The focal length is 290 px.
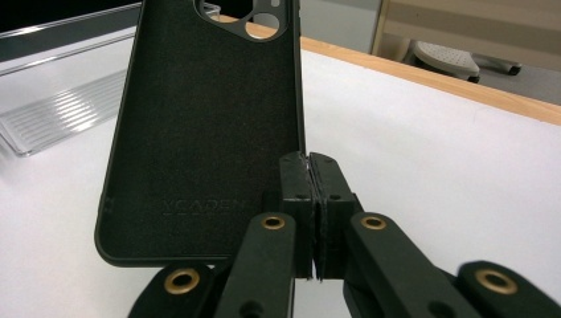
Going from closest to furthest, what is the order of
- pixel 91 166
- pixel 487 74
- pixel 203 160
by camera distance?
1. pixel 203 160
2. pixel 91 166
3. pixel 487 74

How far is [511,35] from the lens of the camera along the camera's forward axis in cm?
107.5

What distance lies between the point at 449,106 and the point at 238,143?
0.302 meters

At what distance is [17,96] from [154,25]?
30.2 centimetres

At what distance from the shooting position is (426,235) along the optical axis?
19.8 centimetres

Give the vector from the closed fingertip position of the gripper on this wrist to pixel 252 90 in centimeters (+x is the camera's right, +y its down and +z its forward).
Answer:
(-2.0, -3.4, 0.2)

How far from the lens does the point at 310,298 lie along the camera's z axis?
16.6cm

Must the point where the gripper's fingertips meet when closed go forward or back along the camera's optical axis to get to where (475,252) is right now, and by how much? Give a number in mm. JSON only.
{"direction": "forward", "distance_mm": 76}

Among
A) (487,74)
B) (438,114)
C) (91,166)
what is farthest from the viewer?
(487,74)

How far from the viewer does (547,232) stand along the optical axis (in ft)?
0.654

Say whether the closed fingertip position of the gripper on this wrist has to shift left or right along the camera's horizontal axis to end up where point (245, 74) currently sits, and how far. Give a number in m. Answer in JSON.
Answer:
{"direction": "left", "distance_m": 0.023}

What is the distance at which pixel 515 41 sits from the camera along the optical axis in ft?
3.540

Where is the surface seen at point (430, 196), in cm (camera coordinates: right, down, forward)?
(11.7, 3.0, 22.3)

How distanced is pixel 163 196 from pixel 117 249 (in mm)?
20

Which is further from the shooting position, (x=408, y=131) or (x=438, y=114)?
(x=438, y=114)

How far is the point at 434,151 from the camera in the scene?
26.3 centimetres

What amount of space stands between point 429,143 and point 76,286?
0.297 metres

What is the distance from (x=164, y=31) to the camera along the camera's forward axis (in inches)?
5.05

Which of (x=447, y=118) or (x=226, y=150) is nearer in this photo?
(x=226, y=150)

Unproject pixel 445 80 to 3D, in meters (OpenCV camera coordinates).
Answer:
(0.238, -0.113, 0.412)

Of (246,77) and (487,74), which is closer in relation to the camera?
(246,77)

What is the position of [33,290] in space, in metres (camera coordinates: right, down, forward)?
(-0.145, 0.078, 0.169)

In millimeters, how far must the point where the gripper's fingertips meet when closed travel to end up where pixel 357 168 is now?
146

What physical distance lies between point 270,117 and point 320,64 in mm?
321

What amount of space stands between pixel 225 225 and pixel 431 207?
0.182 meters

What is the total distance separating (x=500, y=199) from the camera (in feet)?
0.727

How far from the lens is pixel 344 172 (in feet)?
0.798
